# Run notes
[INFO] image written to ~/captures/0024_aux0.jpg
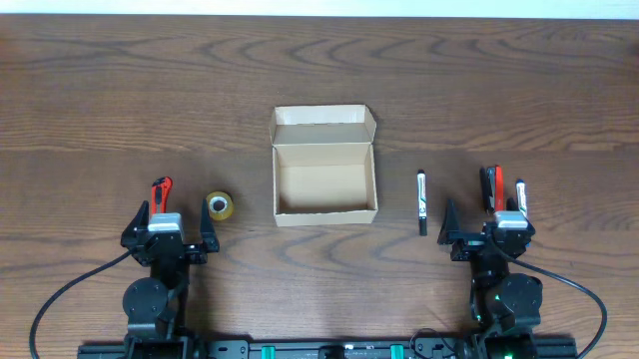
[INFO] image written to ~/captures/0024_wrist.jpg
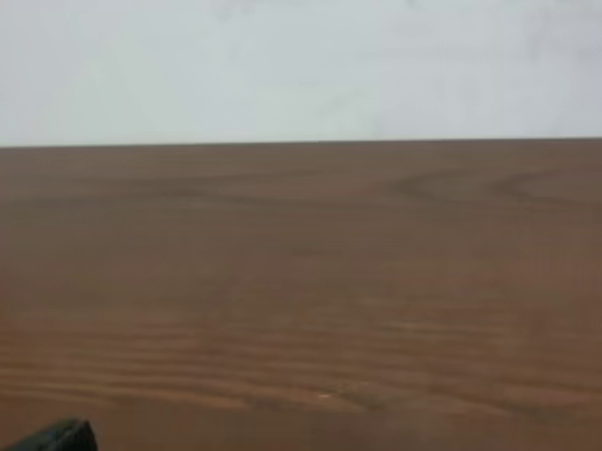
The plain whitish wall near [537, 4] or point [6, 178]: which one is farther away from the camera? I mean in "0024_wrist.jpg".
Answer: Point [6, 178]
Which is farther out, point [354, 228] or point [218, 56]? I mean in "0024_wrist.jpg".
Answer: Point [218, 56]
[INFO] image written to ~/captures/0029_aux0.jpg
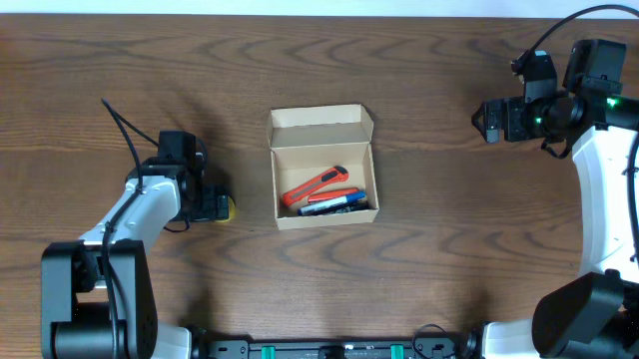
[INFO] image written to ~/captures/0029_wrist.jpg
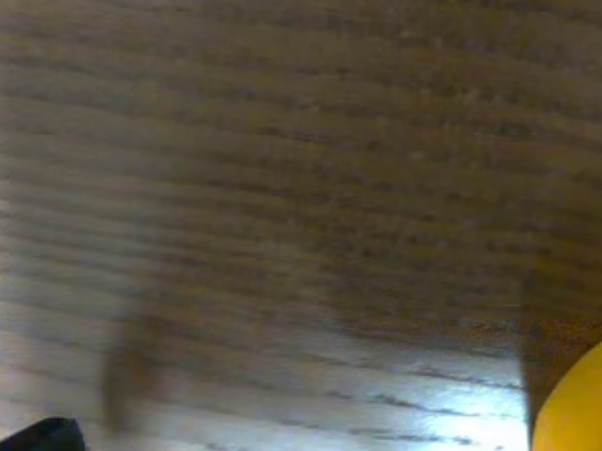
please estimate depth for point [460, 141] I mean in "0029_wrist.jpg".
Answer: Approx. 8.2 centimeters
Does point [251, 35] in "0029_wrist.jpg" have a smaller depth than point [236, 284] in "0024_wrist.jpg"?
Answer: Yes
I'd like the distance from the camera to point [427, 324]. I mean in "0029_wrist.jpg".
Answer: Approx. 9.0 centimeters
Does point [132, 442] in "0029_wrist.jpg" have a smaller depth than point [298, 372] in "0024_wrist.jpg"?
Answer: Yes
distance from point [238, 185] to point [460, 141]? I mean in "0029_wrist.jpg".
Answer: Approx. 3.1 centimeters
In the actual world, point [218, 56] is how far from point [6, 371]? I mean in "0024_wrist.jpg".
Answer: Approx. 34.1 centimeters
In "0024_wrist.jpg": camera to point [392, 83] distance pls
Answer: Approx. 58.1 centimeters
